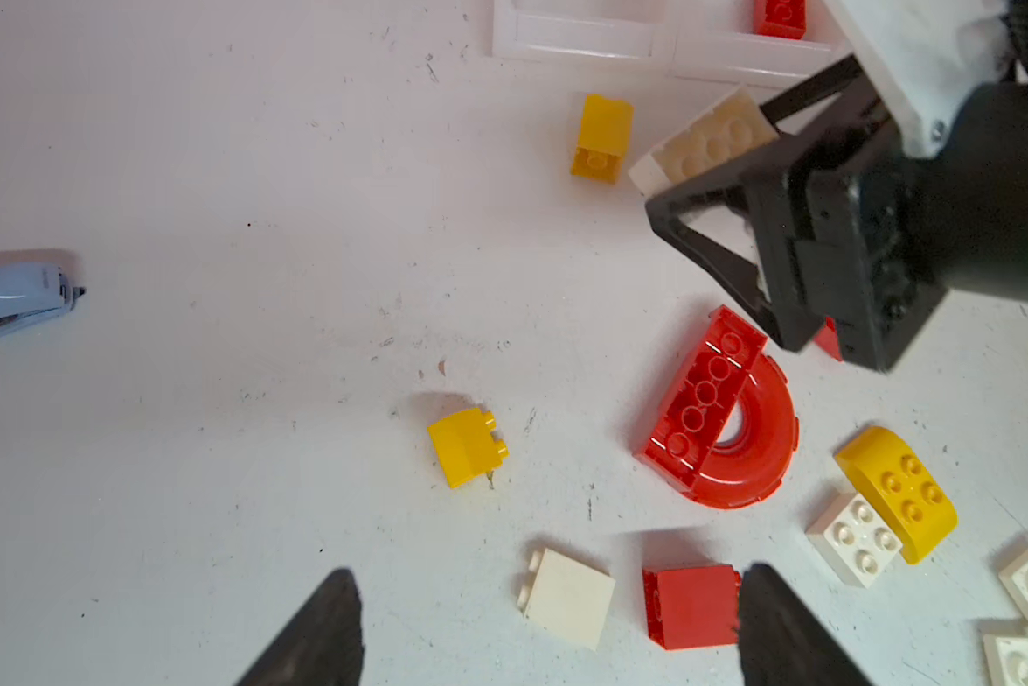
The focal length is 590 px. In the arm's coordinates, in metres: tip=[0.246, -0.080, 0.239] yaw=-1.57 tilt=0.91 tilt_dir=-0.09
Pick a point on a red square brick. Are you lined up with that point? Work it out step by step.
Red square brick: at (692, 605)
Going straight down, the gripper lands at: (490, 578)
Gap right in the image ≈ 0.095 m
Gap up in the image ≈ -0.010 m
Image right, in the arm's axes = (cos(yaw), sin(yaw)) = (cos(-1.57), sin(-1.57)) = (0.001, -1.000)
Image up, in the arm's axes = (-sin(yaw), cos(yaw)) = (1.000, 0.001)
Move = gap right × image right + gap up × image up = 0.095 × (0.001, -1.000) + (-0.010) × (1.000, 0.001) = (-0.010, -0.095) m
New position = tip + move = (0.246, -0.080) + (-0.010, -0.095) = (0.236, -0.175) m
Length of the move = √((-0.010)² + (-0.095)²) = 0.096 m
Lined up (within 0.02 m)? 0.096 ≥ 0.02, so no
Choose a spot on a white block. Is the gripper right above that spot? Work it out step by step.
White block: at (570, 596)
Going straight down, the gripper lands at: (490, 578)
Gap right in the image ≈ 0.039 m
Gap up in the image ≈ -0.007 m
Image right, in the arm's axes = (cos(yaw), sin(yaw)) = (cos(-1.57), sin(-1.57)) = (0.001, -1.000)
Image up, in the arm's axes = (-sin(yaw), cos(yaw)) = (1.000, 0.001)
Move = gap right × image right + gap up × image up = 0.039 × (0.001, -1.000) + (-0.007) × (1.000, 0.001) = (-0.007, -0.039) m
New position = tip + move = (0.246, -0.080) + (-0.007, -0.039) = (0.239, -0.119) m
Length of the move = √((-0.007)² + (-0.039)²) = 0.040 m
Lined up (within 0.02 m)? 0.040 ≥ 0.02, so no
